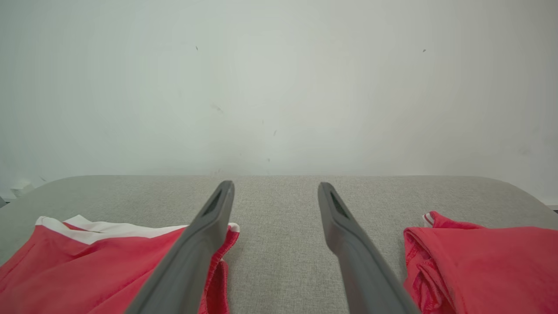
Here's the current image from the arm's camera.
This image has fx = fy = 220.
distance from camera to the surface at (68, 18): 0.55 metres
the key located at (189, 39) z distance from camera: can't see any key
the surface at (502, 293) depth value: 0.16 metres
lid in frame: NO
garment pixel: (87, 271)
